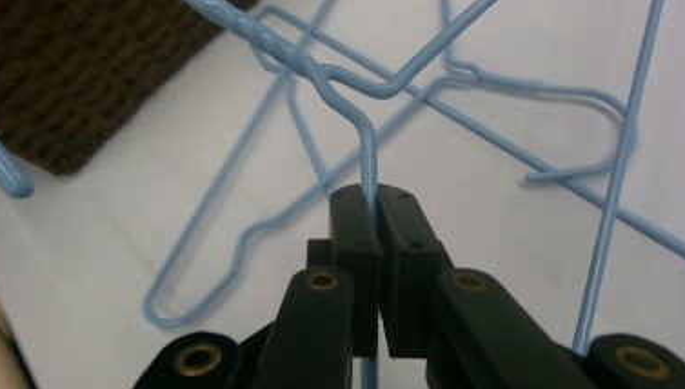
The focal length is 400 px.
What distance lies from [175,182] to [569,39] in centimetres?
25.1

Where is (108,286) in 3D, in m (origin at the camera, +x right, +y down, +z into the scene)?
(-0.143, 0.056, 0.235)

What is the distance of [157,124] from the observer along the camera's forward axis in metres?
0.276

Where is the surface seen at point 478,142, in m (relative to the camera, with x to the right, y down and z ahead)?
(0.073, -0.028, 0.215)

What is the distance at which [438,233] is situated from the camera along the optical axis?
0.201 meters

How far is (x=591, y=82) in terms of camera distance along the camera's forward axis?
0.701ft

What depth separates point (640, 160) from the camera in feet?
0.630

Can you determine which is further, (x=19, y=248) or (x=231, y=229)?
(x=19, y=248)

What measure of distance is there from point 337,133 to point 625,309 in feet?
0.545

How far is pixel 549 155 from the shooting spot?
0.203 meters

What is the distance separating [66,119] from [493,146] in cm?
26.4

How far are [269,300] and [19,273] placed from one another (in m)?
0.184

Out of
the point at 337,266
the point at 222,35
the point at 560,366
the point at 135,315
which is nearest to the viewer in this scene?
the point at 560,366

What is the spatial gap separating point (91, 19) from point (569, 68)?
0.905 ft

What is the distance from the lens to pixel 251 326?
0.205 meters

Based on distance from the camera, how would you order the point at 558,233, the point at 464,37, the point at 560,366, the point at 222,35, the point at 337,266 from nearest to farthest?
the point at 560,366 < the point at 337,266 < the point at 558,233 < the point at 464,37 < the point at 222,35

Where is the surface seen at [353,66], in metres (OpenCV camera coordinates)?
(0.007, -0.083, 0.256)

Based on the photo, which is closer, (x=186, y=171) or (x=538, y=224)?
(x=538, y=224)

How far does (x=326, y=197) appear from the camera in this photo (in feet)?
0.733

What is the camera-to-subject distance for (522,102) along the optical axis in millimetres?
218

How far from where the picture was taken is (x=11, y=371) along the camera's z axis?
0.270 m

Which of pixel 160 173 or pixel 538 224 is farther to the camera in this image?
pixel 160 173

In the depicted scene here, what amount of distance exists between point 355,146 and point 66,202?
206mm
